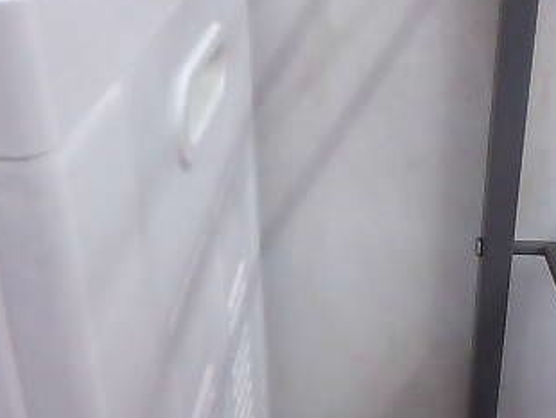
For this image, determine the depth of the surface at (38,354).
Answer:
23.0 cm
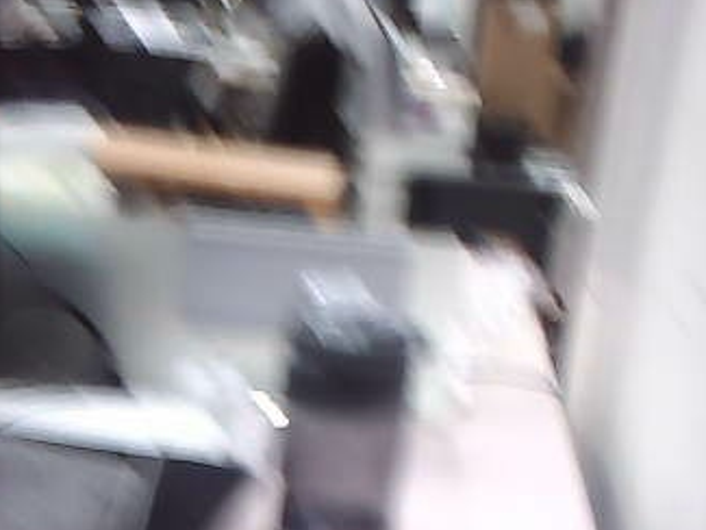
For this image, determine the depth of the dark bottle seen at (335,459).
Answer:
49.4 cm
